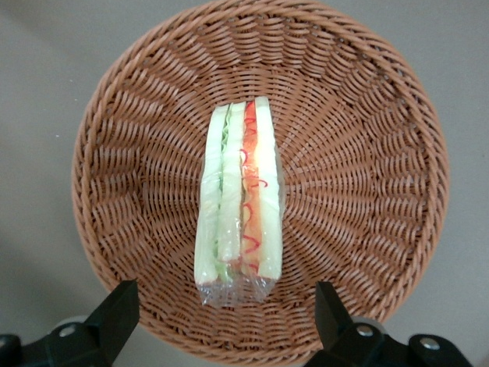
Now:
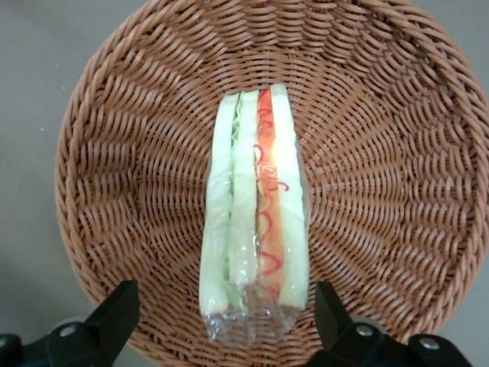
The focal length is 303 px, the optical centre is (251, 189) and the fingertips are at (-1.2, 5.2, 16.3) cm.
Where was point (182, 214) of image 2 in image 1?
[180, 209]
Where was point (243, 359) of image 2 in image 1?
[234, 335]
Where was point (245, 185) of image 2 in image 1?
[232, 182]
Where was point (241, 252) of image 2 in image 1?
[227, 235]
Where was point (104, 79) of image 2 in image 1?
[114, 94]
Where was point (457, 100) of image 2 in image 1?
[411, 110]
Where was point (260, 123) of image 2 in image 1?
[245, 131]
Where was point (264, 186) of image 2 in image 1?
[248, 183]
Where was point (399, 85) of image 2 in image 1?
[366, 97]
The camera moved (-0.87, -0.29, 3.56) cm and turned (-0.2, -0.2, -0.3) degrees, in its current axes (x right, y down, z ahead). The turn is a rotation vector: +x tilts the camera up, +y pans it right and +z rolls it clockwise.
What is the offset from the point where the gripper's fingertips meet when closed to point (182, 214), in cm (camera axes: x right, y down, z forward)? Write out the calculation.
Match in image 1: (180, 209)
Lens distortion: small
Without the rotation = (180, 209) rotated by (0.2, 0.2, 0.3) degrees = (181, 208)
Parallax in y = 208 - 214 = -6 px, too small to triangulate
Depth by eye ≈ 24.4 cm
Right of the camera = (x - centre x) × depth / focal length = (182 - 251) × 24.4 / 303 = -5.6 cm
Down from the camera = (y - centre y) × depth / focal length = (214 - 189) × 24.4 / 303 = 2.0 cm
Offset = (right, down, depth) - fingertips = (-5.6, 2.0, 24.4) - (-1.2, 5.2, 16.3) = (-4.4, -3.2, 8.1) cm
Between the fingers? no
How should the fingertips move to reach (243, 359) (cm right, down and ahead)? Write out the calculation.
Match in image 1: (234, 335)
Lens distortion: small
Without the rotation = (234, 335) rotated by (0.2, 0.2, 0.3) degrees = (234, 334)
Parallax in y = 334 - 359 = -25 px
Pixels from centre = 334 - 189 = 145 px
Depth = (focal length × move down - pixels from centre × move ahead) / parallax = (303 × (-0.29) - 145 × 3.56) / (-25) = (-87.87 - 516.2) / (-25) = -604.07 / (-25) = 24.2 cm
Right of the camera = (x - centre x) × depth / focal length = (243 - 251) × 24.2 / 303 = -0.6 cm
Down from the camera = (y - centre y) × depth / focal length = (359 - 189) × 24.2 / 303 = 13.6 cm
Offset = (right, down, depth) - fingertips = (-0.6, 13.6, 24.2) - (-1.2, 5.2, 16.3) = (0.6, 8.4, 7.9) cm
Between the fingers? no
